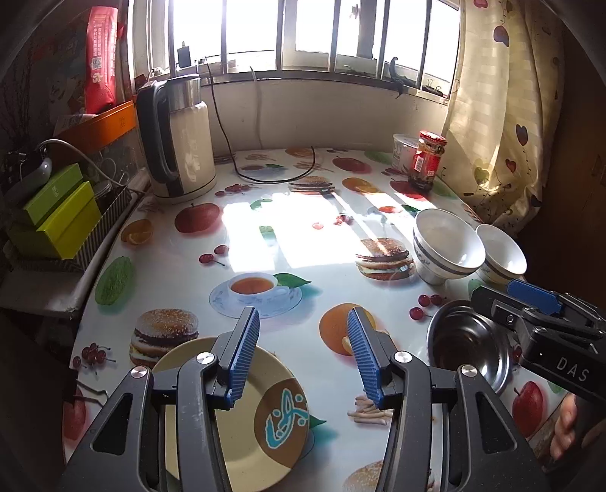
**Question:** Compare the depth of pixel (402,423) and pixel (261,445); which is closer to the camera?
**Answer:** Pixel (402,423)

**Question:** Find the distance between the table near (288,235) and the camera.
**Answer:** 346 mm

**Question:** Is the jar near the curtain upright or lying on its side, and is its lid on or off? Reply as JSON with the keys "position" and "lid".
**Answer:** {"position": "upright", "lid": "on"}

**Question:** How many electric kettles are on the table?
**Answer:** There is one electric kettle on the table.

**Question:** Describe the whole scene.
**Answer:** A table with a food-patterned cover stands by a sunny window with bars. On it are a kettle, a jar, white bowls, a metal bowl and a cream plate with a brown and blue design. A black gripper with blue pads reaches in from the front, and a patterned curtain hangs on the right.

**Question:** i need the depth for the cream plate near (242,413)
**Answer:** 160 mm

